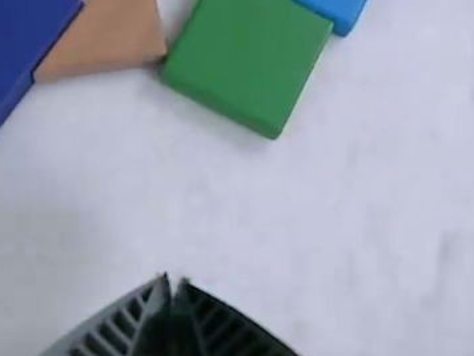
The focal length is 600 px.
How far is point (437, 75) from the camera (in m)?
0.174
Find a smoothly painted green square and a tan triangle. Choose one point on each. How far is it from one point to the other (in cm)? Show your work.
Smoothly painted green square: at (242, 56), depth: about 16.5 cm
Tan triangle: at (116, 35), depth: about 16.4 cm
Difference in the image plane: about 3.5 cm
Depth difference = 16.5 - 16.4 = 0.1 cm
Straight-line distance = sqrt(difference in the image plane^2 + depth difference^2) = sqrt(3.5^2 + 0.1^2) = 3.5 cm
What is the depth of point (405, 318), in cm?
16.5
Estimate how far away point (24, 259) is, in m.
0.158
